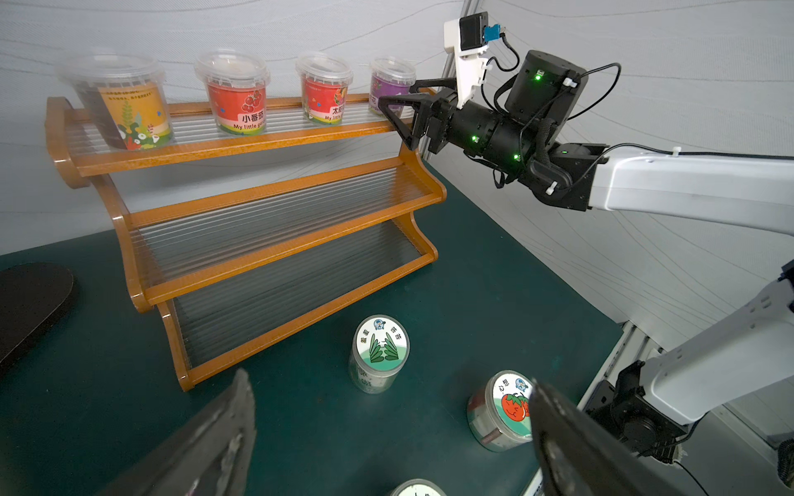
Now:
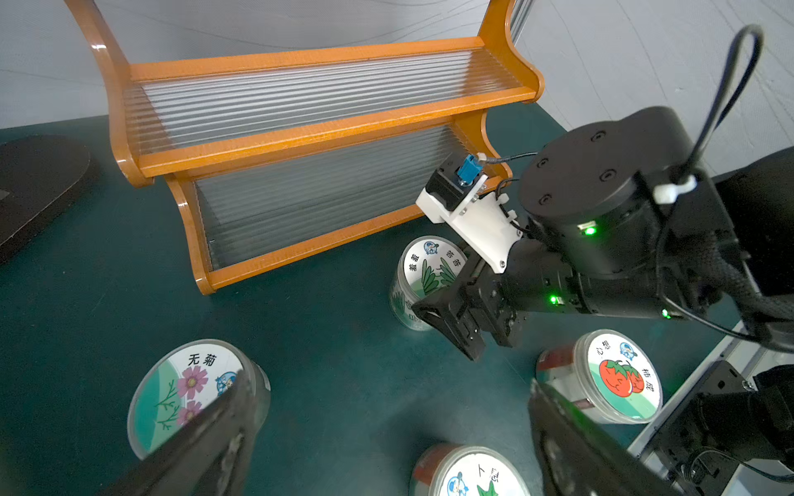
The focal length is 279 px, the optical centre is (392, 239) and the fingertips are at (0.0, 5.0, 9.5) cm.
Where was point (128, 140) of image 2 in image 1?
[139, 280]
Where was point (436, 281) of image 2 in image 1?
[381, 351]
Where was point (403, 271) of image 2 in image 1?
[356, 344]
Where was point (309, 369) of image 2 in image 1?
[280, 445]
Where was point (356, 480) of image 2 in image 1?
out of view
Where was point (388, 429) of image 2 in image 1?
[350, 485]
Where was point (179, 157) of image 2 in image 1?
[177, 286]
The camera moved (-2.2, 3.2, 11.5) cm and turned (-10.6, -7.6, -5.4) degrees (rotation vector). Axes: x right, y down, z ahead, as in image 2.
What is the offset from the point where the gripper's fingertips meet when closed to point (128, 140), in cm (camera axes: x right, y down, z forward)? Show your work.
Same point in image 1: (139, 280)
Lens distortion: small
Corrected for the turn = (139, 280) rotated by (10.6, 7.6, 5.4) degrees = (200, 207)
Shift in x = 200 - 128 = 72 px
Pixels from centre = 200 - 392 = -192 px
Depth = (focal length × move right - pixels from centre × move ahead) / shift = (279 × (-2.2) - (-192) × 11.5) / 72 = (-613.8 - (-2208)) / 72 = 1594.2 / 72 = 22.1 cm
Right of the camera ≈ -21.0 cm
Down from the camera ≈ -7.4 cm
From the fingertips = (right, down, depth) - fingertips = (-21.0, -7.4, 22.1) - (0.0, 5.0, 9.5) = (-21.0, -12.4, 12.6) cm
Would closing now pinch that exact spot? no
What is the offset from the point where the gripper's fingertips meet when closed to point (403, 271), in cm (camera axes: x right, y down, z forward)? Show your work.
Same point in image 1: (356, 344)
Lens distortion: small, but non-square pixels can throw off triangulation
Depth ≈ 30.5 cm
Right of the camera ≈ 1.2 cm
Down from the camera ≈ 3.3 cm
From the fingertips = (right, down, depth) - fingertips = (1.2, 3.3, 30.5) - (0.0, 5.0, 9.5) = (1.2, -1.7, 21.0) cm
Would closing now pinch that exact spot? no
